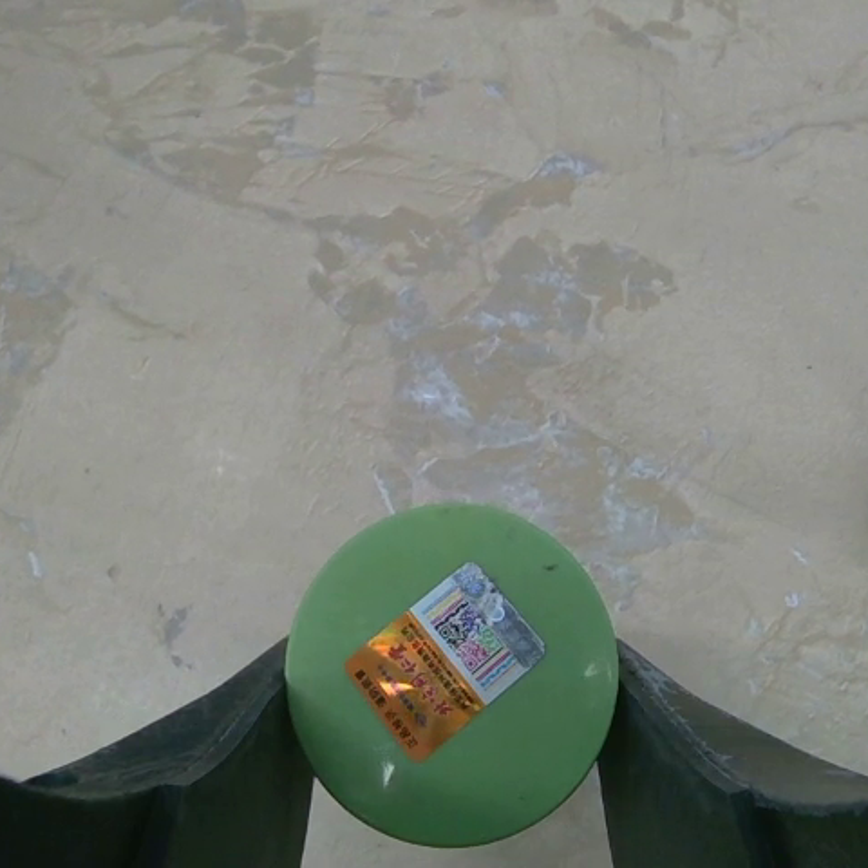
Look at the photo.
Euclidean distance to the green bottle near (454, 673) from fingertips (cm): 2.9
